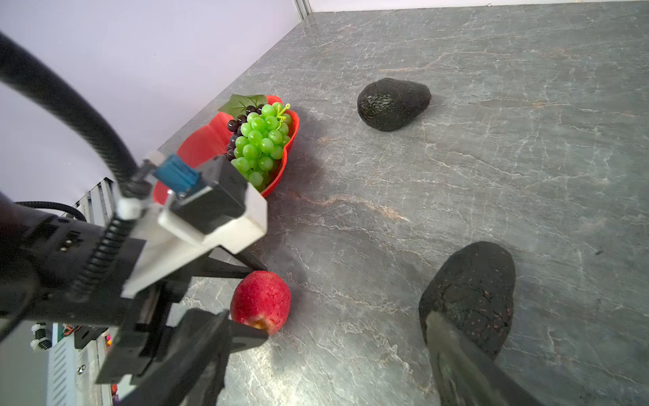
how far is the surface at 454,371 from the surface at 363,235 in real life
(in mm) Digits only.

178

Say which is more distant from the camera: the surface at 101,50 or the surface at 436,340.

surface at 101,50

The surface at 454,371 closer than the surface at 363,235? Write 1 for yes and 0 for no.

1

In terms of depth, which comes first from the camera: the surface at 525,217 or the surface at 500,78?

surface at 525,217

Work out how far the surface at 423,151 is from the camera's viewpoint. (in mm) Digits only.

284

